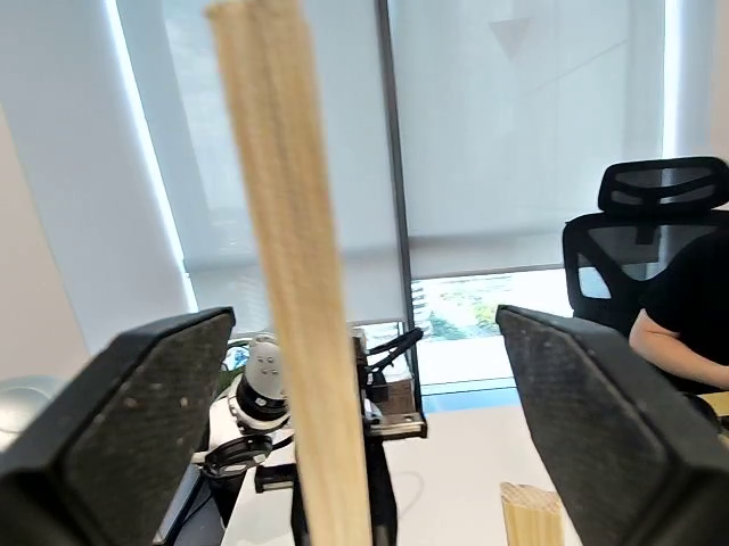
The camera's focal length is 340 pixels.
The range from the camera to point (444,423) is 65 cm.
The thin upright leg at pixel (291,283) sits 7 cm from the camera.
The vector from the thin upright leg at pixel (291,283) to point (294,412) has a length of 3 cm.
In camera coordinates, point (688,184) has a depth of 99 cm.
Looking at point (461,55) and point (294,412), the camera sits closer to point (294,412).
